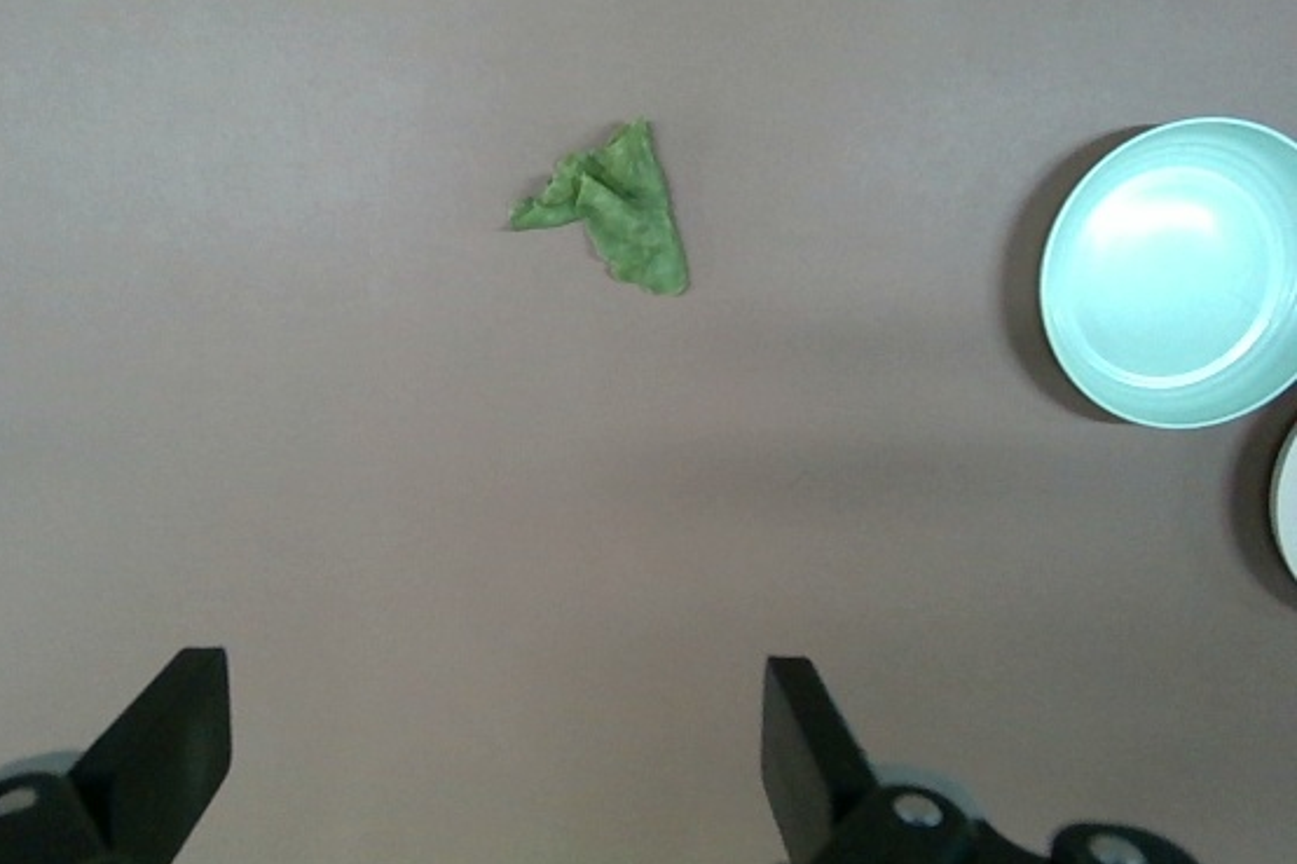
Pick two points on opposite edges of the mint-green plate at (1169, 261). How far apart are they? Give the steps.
Actual size ≈ 19.5 cm
Edge pixels: (1168, 125), (1168, 427)
Apparent size = 427 − 125 = 302 px
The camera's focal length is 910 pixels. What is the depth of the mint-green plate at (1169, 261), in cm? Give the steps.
Distance from the camera = focal length × actual size / apparent size = 910 × 19.5 / 302 = 58.8 cm
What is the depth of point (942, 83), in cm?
57.9
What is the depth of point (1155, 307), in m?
0.598
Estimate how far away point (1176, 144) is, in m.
0.571
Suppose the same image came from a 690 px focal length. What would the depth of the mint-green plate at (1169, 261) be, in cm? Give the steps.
Distance from the camera = focal length × actual size / apparent size = 690 × 19.5 / 302 = 44.6 cm
